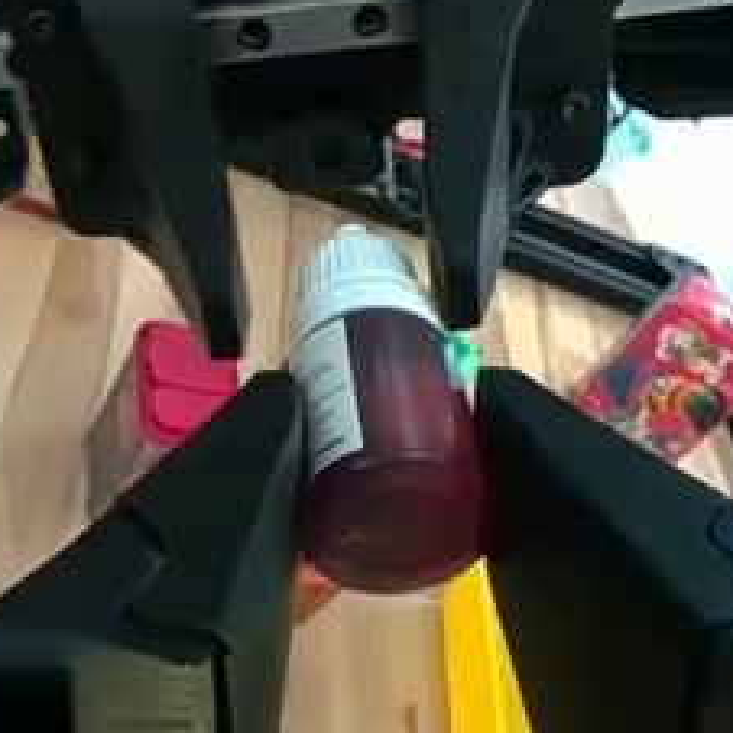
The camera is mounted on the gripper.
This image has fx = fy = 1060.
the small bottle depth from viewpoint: 9.6 cm.
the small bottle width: 1.6 cm.
